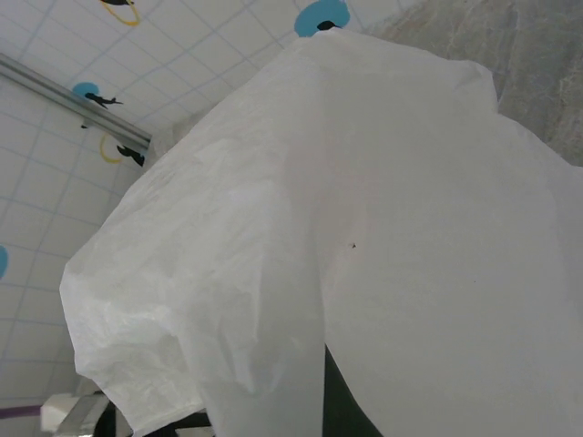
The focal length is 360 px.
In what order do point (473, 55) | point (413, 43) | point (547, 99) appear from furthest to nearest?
1. point (413, 43)
2. point (473, 55)
3. point (547, 99)

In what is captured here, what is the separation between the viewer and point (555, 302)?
270 millimetres

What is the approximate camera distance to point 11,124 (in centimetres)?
69.8

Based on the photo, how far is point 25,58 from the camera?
27.08 inches

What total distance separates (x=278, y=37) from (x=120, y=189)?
53.2cm

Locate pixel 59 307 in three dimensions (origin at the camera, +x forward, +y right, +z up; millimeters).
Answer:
(720, -481, -180)

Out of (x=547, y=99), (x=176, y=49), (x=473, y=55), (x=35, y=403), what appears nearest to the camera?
(x=547, y=99)

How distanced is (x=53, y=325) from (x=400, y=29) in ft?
2.667

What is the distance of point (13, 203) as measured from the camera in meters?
0.685

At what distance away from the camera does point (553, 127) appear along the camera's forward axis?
0.995 feet

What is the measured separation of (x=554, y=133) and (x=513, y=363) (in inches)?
7.66

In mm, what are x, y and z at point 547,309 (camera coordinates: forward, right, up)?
(270, 194, -70)

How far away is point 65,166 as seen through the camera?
0.763m

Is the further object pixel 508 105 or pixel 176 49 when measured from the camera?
pixel 176 49

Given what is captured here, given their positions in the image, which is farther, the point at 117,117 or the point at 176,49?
the point at 117,117

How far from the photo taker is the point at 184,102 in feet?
2.470

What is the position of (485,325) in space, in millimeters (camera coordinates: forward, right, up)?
(276, 148, -83)

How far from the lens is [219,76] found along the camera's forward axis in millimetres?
668

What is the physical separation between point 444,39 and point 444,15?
3.7cm

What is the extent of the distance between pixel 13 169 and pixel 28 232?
12.7 centimetres

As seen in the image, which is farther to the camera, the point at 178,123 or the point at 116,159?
the point at 116,159

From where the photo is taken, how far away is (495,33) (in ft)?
1.209

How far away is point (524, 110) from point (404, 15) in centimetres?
22.4
